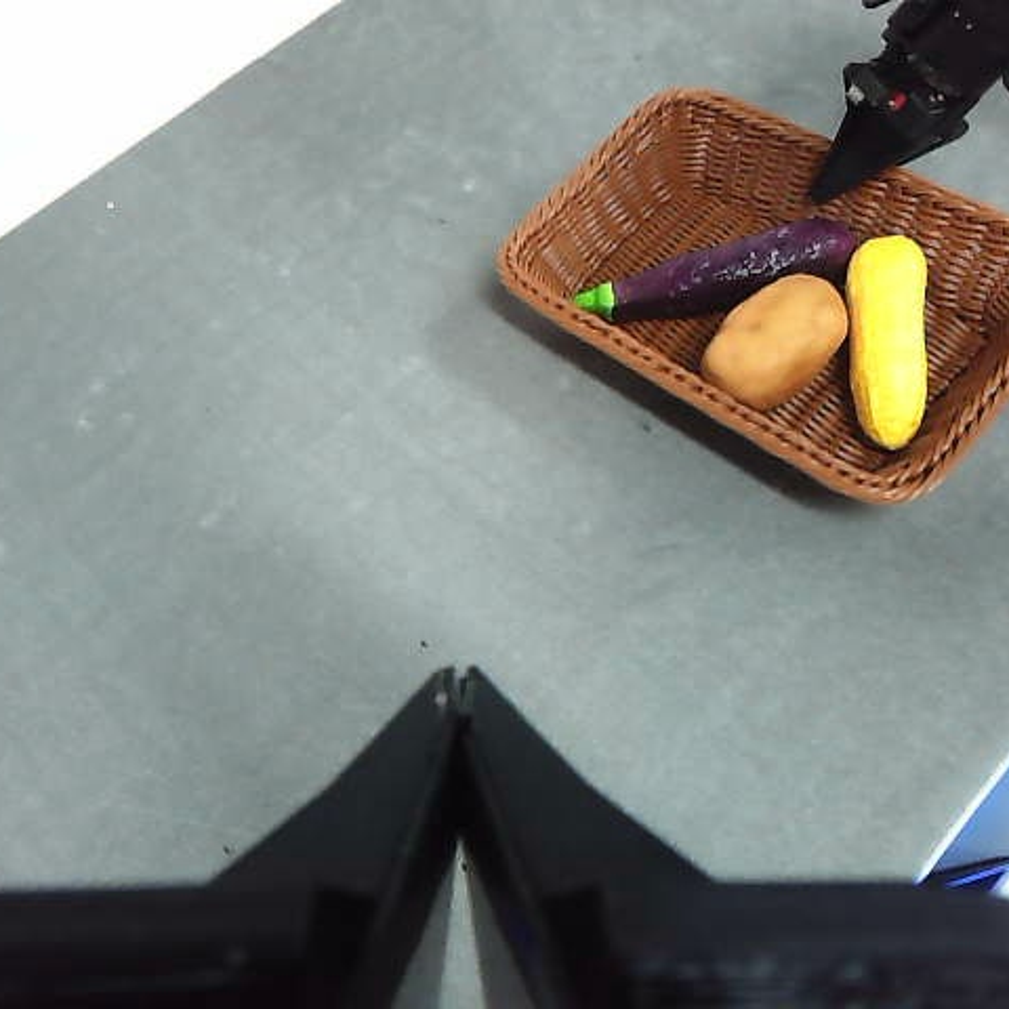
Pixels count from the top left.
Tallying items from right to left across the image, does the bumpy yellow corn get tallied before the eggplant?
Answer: yes
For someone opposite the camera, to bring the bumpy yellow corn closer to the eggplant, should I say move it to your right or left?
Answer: right
